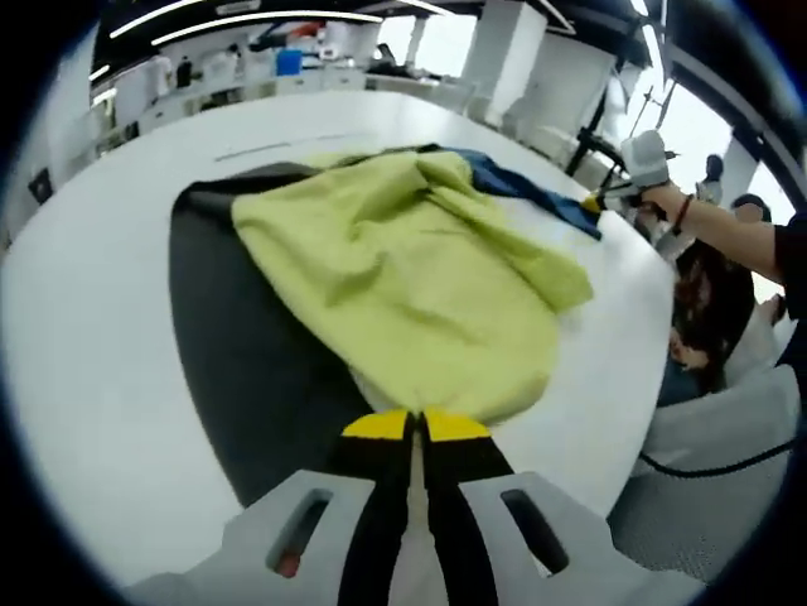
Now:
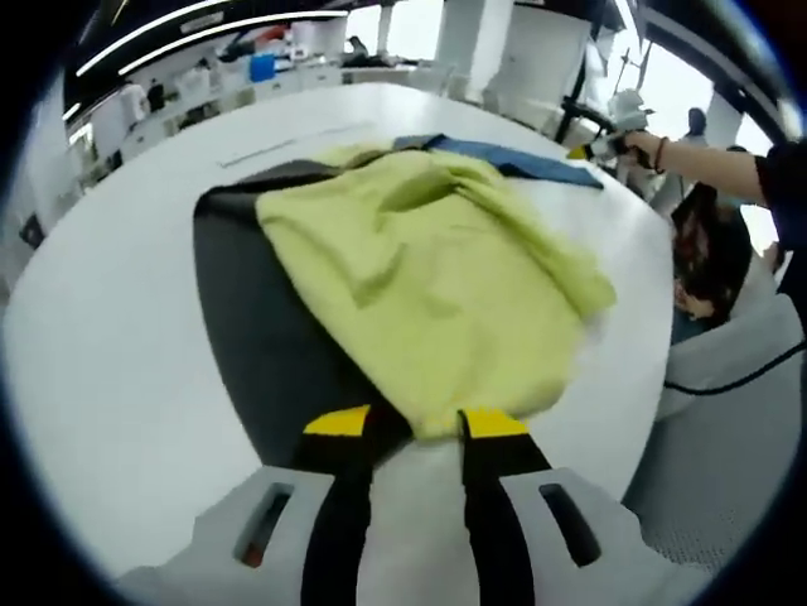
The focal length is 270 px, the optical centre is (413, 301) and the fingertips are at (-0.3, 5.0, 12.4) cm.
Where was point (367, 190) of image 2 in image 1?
[348, 191]
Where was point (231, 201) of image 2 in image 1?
[210, 200]
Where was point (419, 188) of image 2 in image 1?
[400, 189]
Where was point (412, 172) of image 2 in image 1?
[395, 171]
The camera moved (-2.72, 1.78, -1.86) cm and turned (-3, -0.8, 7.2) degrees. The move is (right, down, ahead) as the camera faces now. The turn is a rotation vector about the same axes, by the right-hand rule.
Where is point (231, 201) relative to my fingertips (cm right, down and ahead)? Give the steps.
Same point in image 1: (210, 200)
Lens distortion: too large to triangulate
Depth ≈ 21.5 cm
Right of the camera ≈ -18.6 cm
Down from the camera ≈ -10.1 cm
From the fingertips = (right, down, depth) − fingertips = (-18.6, -10.1, 21.5) − (-0.3, 5.0, 12.4) = (-18.3, -15.1, 9.1) cm
Would the fingertips close on that exact spot? no
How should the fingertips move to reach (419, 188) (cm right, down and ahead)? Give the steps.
Same point in image 1: (400, 189)
Lens distortion: small
Without the rotation = (400, 189) rotated by (3, 0.8, -7.2) degrees = (388, 175)
Shift in x = 388 − 419 = -31 px
Pixels from centre = 388 − 413 = -25 px
Depth = (focal length × move right − pixels from centre × move ahead) ÷ shift = (270 × (-2.72) − (-25) × (-1.86)) ÷ (-31) = (-734.4 − 46.5) ÷ (-31) = -780.9 ÷ (-31) = 25.2 cm
Right of the camera ≈ 0.6 cm
Down from the camera ≈ -11.1 cm
From the fingertips = (right, down, depth) − fingertips = (0.6, -11.1, 25.2) − (-0.3, 5.0, 12.4) = (0.9, -16.1, 12.8) cm
Would the fingertips close on that exact spot? no
